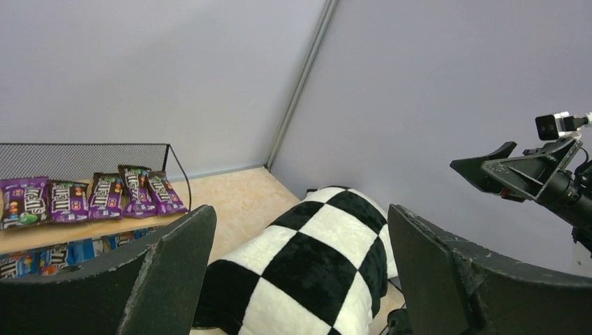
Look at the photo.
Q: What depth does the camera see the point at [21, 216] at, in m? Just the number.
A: 0.449
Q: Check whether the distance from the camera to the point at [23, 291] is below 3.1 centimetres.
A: No
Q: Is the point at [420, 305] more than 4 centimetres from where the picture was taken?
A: Yes
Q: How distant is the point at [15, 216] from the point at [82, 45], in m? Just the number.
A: 0.362
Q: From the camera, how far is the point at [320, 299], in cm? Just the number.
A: 55.7
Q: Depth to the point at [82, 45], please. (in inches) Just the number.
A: 24.0
